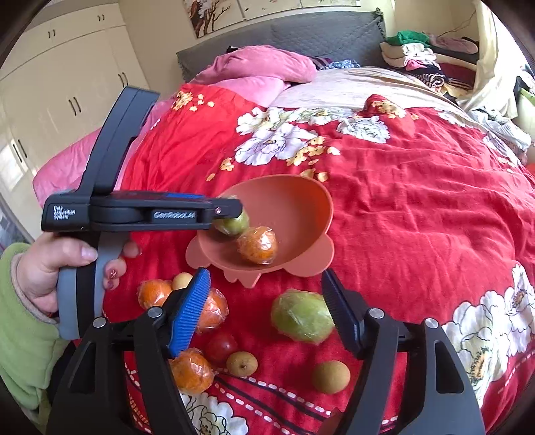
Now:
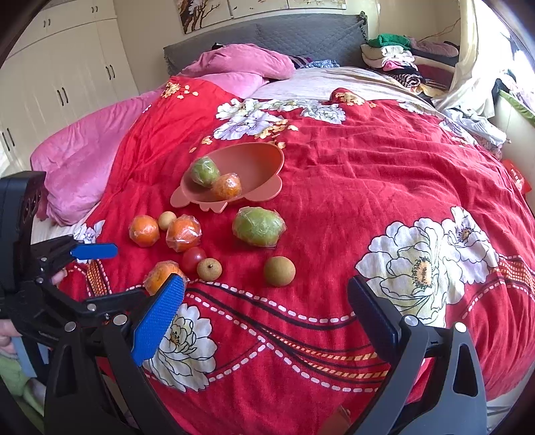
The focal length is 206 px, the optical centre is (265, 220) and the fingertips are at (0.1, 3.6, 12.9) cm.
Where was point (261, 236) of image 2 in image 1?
[310, 337]
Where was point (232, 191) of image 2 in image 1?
[265, 254]
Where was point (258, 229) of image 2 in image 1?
[307, 330]
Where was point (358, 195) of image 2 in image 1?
[426, 263]
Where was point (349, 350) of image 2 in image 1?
out of view
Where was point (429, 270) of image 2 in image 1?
[486, 360]
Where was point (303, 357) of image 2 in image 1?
out of view
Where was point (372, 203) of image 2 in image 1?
[442, 277]
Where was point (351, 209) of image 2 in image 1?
[419, 289]
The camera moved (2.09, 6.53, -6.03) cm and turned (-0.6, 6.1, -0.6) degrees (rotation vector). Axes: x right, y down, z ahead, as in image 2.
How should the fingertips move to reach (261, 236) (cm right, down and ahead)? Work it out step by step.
In image 1: (310, 337)
Lens distortion: too large to triangulate
Depth: about 18.7 cm
Right of the camera = (x - centre x) * depth / focal length = (261 - 265) * 18.7 / 206 = -0.4 cm
Down from the camera = (y - centre y) * depth / focal length = (236 - 220) * 18.7 / 206 = 1.5 cm
From the fingertips = (right, down, depth) - fingertips = (-0.4, 1.5, 18.7) - (0.1, 3.6, 12.9) = (-0.5, -2.1, 5.8) cm
Would closing now pinch that exact spot? no
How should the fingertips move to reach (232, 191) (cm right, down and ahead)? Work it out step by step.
In image 1: (265, 254)
Lens distortion: small
Without the rotation = (265, 254) rotated by (0.6, -6.1, 0.6) degrees = (243, 252)
Disparity in y = 252 - 191 = 61 px
Pixels from centre = 252 - 220 = 32 px
Depth = (focal length * move down - pixels from centre * move ahead) / disparity = (206 * 6.53 - 32 * (-6.03)) / 61 = (1345.18 - (-192.96)) / 61 = 1538.14 / 61 = 25.2 cm
Right of the camera = (x - centre x) * depth / focal length = (232 - 265) * 25.2 / 206 = -4.0 cm
Down from the camera = (y - centre y) * depth / focal length = (191 - 220) * 25.2 / 206 = -3.5 cm
From the fingertips = (right, down, depth) - fingertips = (-4.0, -3.5, 25.2) - (0.1, 3.6, 12.9) = (-4.1, -7.1, 12.3) cm
Would closing now pinch that exact spot? no
